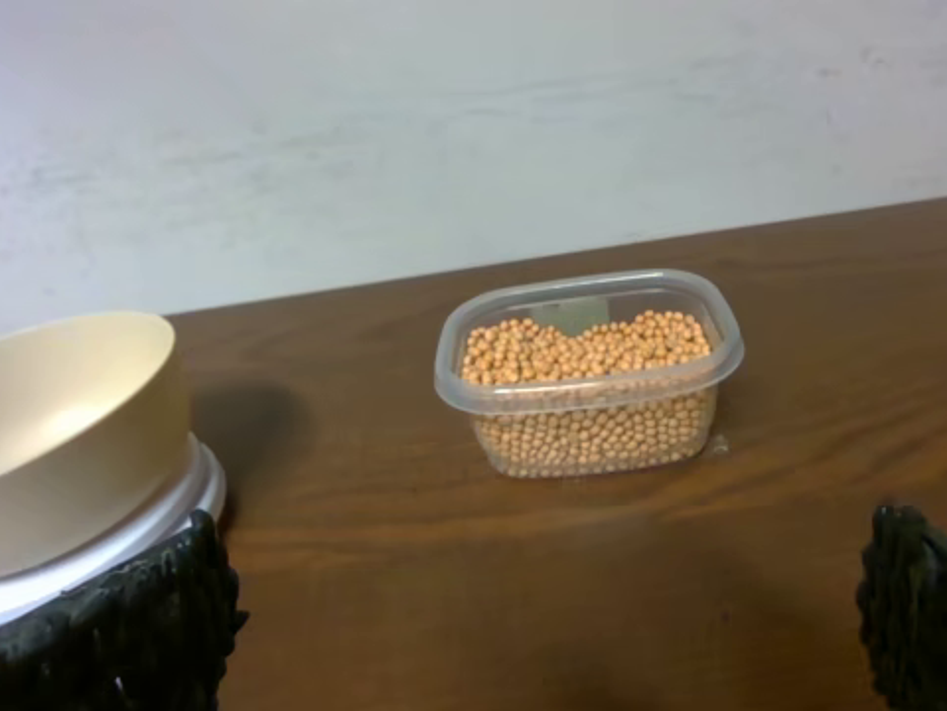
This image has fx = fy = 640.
Counting only the direction the gripper points, the bowl at (x=50, y=411) is ahead of the jaw tips by 25.5cm.
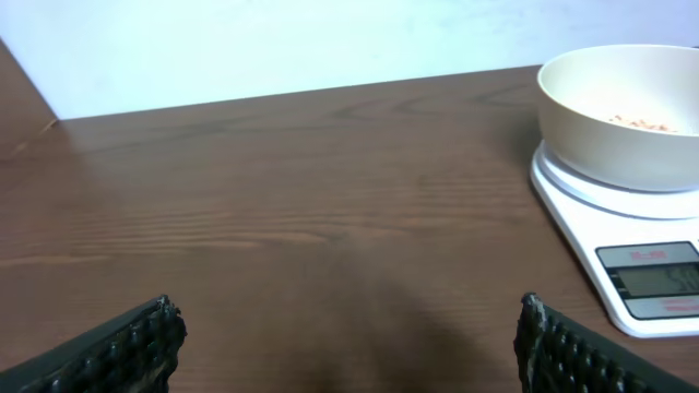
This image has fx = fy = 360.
Counting only the direction the gripper points, the white bowl at (x=631, y=81) is ahead of the jaw tips by 28.3cm.
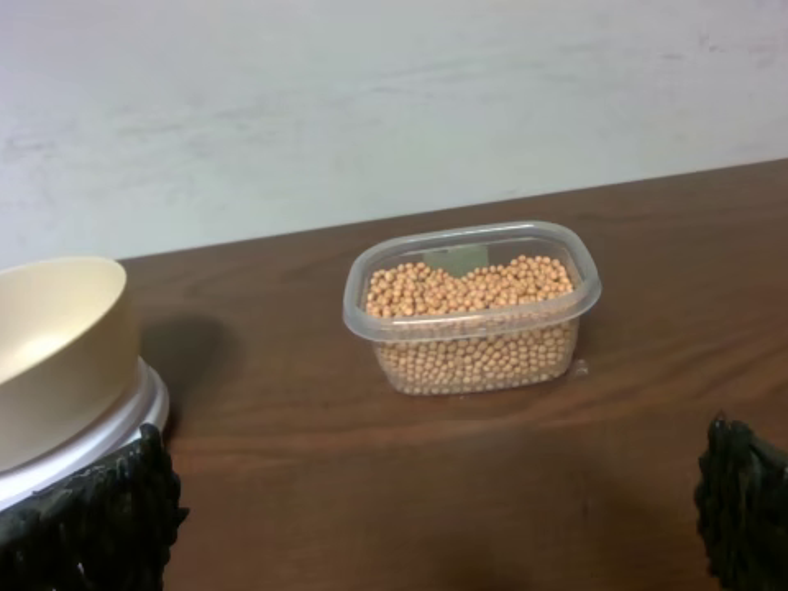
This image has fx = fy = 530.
Counting only the direction the gripper points, the bowl at (x=23, y=337) is ahead of the jaw tips by 25.6cm.
